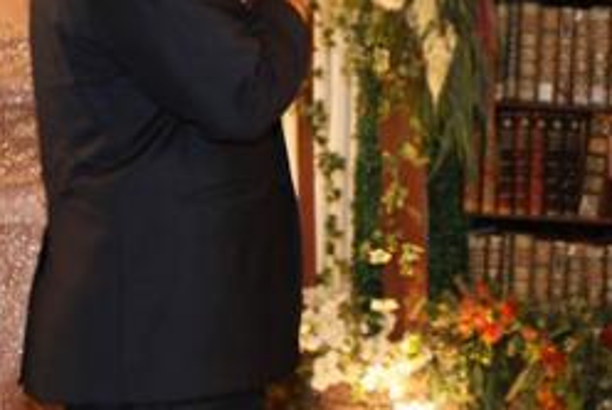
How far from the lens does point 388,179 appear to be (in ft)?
15.8

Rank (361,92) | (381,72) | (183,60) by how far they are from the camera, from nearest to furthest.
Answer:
(183,60) → (381,72) → (361,92)

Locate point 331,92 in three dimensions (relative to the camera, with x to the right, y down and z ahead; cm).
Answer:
(8, -35, 552)

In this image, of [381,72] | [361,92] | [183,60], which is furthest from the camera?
[361,92]

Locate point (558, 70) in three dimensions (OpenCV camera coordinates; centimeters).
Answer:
(81, -43, 557)

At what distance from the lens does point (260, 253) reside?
2233 millimetres

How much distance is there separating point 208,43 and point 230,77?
0.05 metres

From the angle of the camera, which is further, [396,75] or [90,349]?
[396,75]

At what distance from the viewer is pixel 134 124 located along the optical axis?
7.23ft

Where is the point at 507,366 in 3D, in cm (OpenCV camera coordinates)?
(47, 38, 407)

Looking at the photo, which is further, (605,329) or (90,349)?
(605,329)

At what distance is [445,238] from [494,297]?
4.58ft

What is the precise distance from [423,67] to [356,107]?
1525mm

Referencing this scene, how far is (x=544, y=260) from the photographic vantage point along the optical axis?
5.56 m

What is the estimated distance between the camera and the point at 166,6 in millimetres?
2125

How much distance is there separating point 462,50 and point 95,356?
1.80 m

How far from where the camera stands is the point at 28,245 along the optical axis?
134 inches

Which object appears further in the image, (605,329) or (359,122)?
(359,122)

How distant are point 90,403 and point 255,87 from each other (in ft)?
1.50

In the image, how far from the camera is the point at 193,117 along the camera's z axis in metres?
2.13

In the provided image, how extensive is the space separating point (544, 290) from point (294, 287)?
338cm

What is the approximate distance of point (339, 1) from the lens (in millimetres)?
3870

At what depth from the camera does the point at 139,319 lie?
2.20 meters
